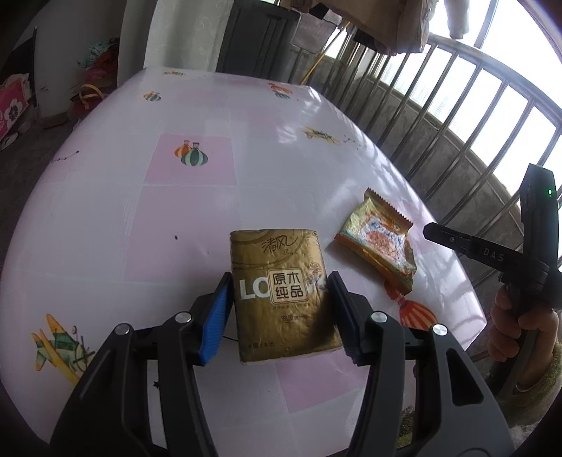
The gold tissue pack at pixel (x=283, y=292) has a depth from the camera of 0.100 metres.
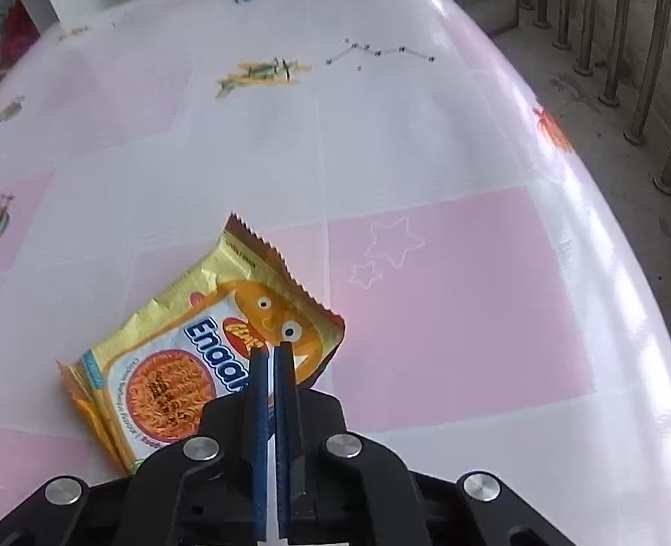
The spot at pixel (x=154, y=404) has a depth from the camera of 0.150 metres.
